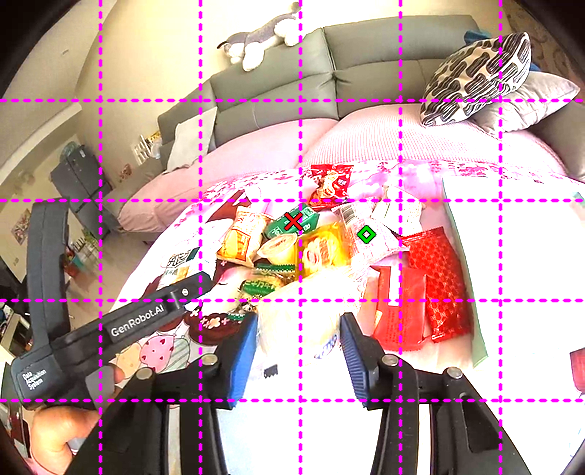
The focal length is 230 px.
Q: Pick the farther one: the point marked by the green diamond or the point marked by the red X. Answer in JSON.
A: {"value": "point marked by the red X"}
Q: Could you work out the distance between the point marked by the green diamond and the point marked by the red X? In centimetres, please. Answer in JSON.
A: {"value_cm": 10.6}
